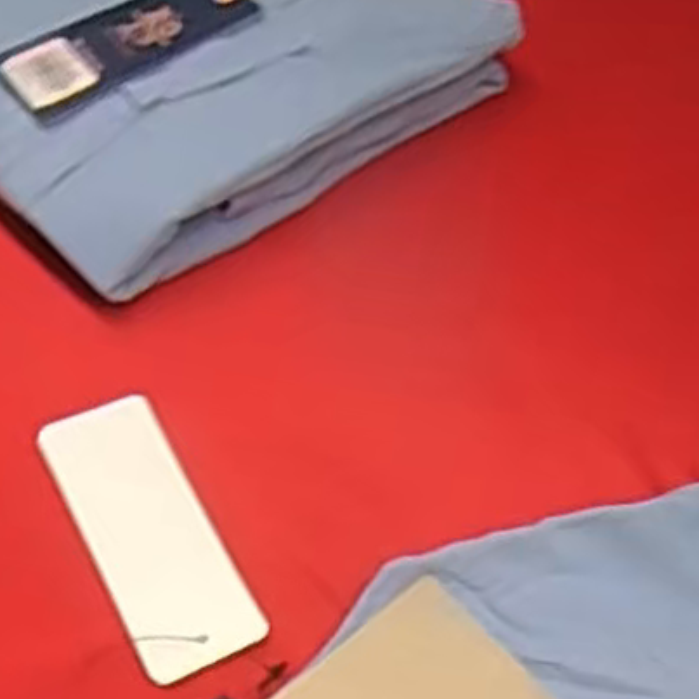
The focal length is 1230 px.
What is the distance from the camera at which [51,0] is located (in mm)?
585

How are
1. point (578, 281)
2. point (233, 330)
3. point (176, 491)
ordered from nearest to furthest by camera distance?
point (176, 491) < point (233, 330) < point (578, 281)

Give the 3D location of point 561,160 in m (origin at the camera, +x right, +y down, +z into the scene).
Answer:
(0.101, -0.090, 0.621)

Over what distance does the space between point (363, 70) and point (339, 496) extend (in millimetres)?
199

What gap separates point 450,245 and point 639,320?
0.092 meters

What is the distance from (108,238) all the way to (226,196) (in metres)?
0.055

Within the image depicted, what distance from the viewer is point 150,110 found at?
0.549 metres

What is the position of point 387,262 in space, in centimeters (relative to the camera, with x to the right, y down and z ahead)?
(1.7, -3.9, 57.4)

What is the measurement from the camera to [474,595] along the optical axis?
45.8 centimetres

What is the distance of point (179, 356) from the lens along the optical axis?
519 millimetres

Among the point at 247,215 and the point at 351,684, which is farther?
the point at 247,215

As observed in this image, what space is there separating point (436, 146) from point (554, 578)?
24.1 cm

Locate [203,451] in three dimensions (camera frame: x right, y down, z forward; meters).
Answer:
(-0.059, 0.041, 0.492)

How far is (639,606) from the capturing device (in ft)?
1.492

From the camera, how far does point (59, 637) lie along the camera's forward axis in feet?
1.441

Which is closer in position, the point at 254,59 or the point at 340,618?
the point at 340,618

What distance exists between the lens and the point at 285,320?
21.36 inches

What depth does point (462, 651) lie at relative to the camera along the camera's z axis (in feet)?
1.462

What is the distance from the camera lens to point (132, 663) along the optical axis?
1.419 ft

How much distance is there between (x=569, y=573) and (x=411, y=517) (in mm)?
65

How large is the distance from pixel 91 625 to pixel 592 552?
189mm

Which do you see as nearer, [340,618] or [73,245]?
[340,618]

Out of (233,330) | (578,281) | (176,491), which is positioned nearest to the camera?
(176,491)
